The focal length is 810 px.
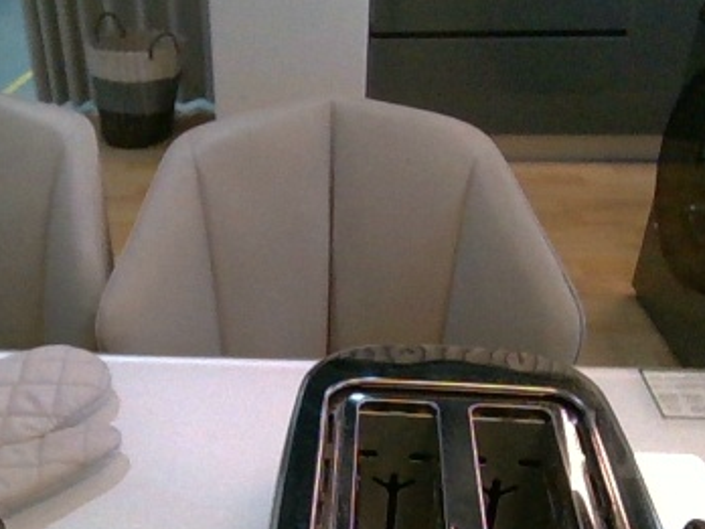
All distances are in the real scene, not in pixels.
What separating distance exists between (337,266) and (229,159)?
17.2 centimetres

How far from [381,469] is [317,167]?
0.555 meters

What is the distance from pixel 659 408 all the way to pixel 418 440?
0.408 meters

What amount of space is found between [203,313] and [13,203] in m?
0.257

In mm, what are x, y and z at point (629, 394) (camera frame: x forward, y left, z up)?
(743, -248, -118)

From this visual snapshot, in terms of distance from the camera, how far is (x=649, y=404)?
0.728 m

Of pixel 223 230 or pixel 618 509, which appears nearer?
pixel 618 509

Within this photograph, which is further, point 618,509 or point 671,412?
point 671,412

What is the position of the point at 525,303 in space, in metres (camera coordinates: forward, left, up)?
(0.862, -0.178, -0.042)

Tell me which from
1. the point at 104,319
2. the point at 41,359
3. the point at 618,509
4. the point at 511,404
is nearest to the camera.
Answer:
the point at 618,509

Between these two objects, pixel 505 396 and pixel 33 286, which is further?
pixel 33 286

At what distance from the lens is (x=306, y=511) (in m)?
0.316

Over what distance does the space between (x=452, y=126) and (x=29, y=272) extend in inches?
19.91

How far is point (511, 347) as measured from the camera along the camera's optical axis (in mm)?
871

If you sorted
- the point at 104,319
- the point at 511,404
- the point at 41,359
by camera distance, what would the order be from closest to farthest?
the point at 511,404
the point at 41,359
the point at 104,319

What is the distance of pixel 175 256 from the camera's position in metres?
0.839

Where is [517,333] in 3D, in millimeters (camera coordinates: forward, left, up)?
(867, -172, -74)

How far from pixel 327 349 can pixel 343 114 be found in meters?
0.266

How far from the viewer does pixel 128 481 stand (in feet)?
1.963

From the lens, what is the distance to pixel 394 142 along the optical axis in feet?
2.994

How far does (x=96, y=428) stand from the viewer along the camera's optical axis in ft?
2.020

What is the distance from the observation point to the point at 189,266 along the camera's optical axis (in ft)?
2.799

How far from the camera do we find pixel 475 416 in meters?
0.390
